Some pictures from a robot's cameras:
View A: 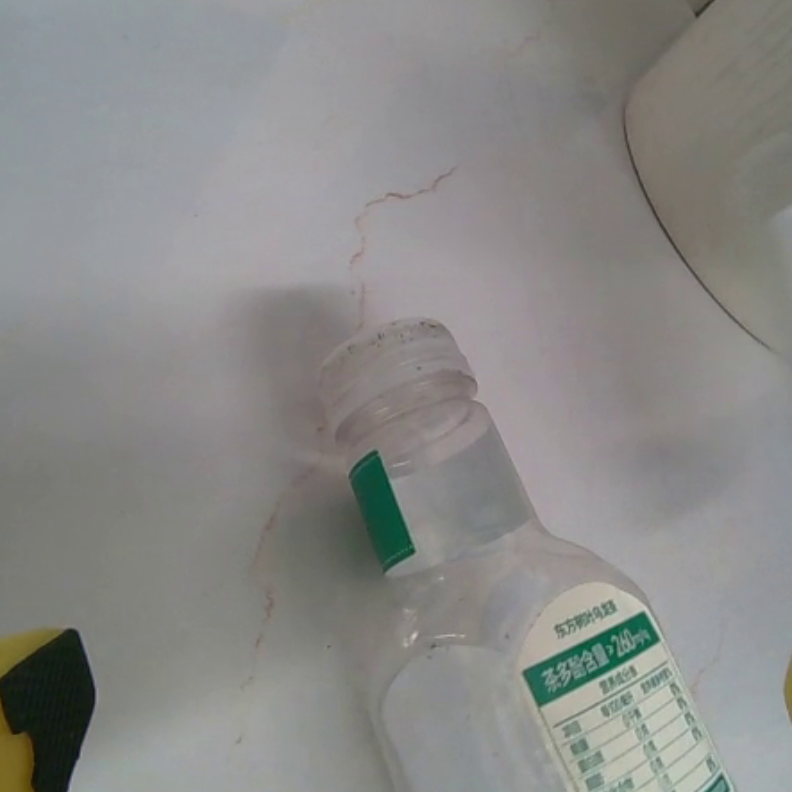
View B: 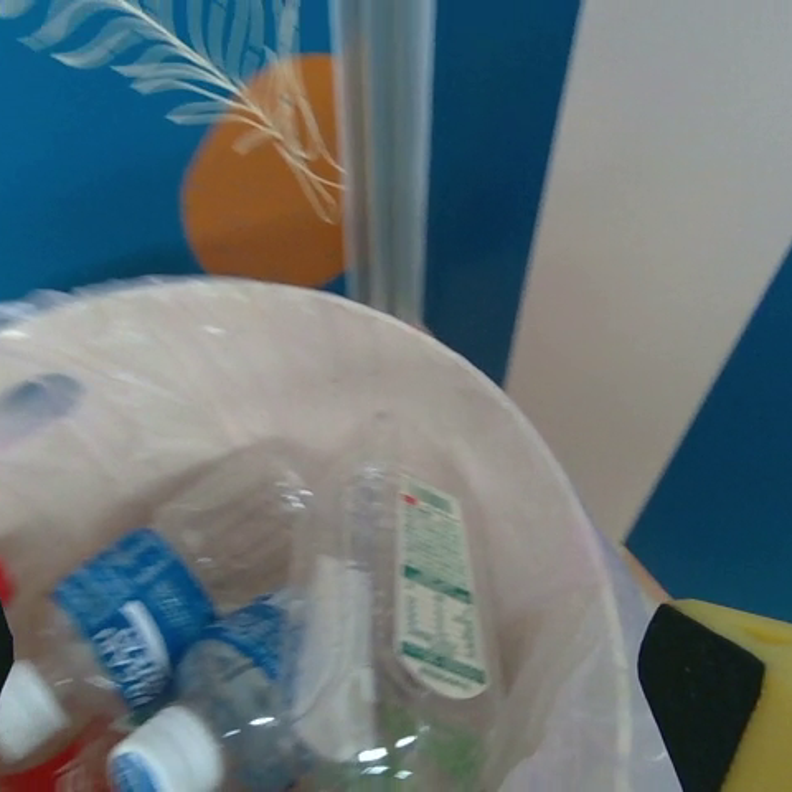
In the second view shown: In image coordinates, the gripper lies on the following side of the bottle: right.
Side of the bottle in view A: right.
